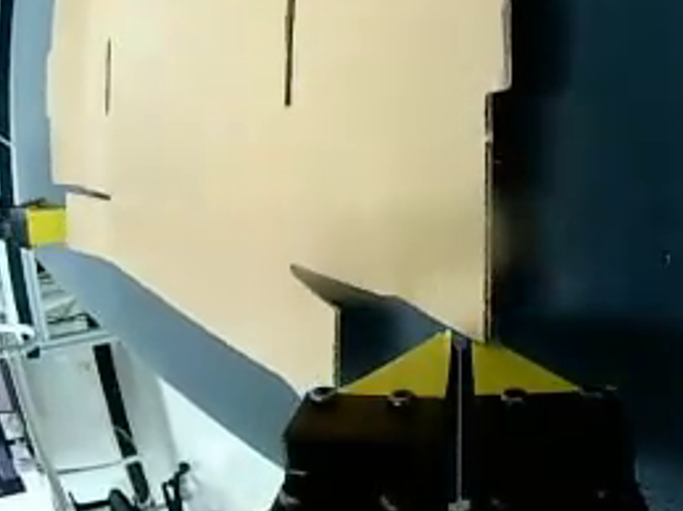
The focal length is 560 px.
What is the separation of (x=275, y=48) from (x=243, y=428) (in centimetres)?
15.6

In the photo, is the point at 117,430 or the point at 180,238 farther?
the point at 117,430

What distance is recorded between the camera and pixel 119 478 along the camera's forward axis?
11.283 feet

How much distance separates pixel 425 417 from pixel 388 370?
17 millimetres

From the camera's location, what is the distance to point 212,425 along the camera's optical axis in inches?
89.86

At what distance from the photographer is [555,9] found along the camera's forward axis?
9.2cm

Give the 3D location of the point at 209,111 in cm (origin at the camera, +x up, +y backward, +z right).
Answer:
(5.2, -20.2, -5.1)

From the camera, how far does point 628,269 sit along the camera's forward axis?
9.3cm

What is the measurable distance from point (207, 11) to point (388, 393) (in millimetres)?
169

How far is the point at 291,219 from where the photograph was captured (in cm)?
16.8

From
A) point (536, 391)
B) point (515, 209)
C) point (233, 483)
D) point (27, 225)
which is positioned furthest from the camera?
point (233, 483)

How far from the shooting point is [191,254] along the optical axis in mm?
231

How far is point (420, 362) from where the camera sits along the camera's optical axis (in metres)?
0.097

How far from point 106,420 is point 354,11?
385.7 cm

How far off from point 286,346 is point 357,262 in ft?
0.141

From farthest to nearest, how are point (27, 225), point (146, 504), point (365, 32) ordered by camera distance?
point (146, 504) → point (27, 225) → point (365, 32)

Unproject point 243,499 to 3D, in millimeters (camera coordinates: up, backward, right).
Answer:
(-1069, -2252, -464)

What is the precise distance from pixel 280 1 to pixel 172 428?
9.512ft

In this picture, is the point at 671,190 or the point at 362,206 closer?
the point at 671,190

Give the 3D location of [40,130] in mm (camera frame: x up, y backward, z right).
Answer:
(109, -509, -318)

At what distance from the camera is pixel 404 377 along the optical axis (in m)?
0.093

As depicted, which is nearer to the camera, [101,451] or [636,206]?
[636,206]

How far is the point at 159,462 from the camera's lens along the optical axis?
3161 mm
